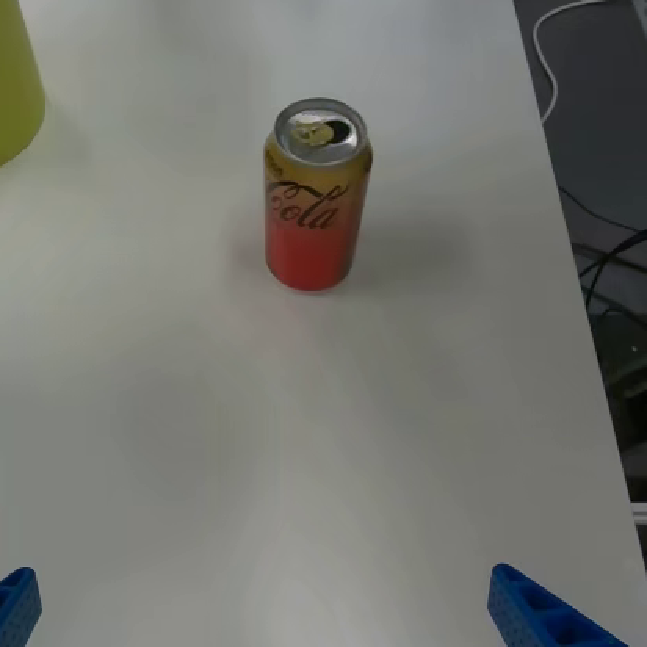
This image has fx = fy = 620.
The camera is separated from the can located at (317, 215) by 364 mm.
The span of the can located at (317, 215) from edge to edge is 60 mm.
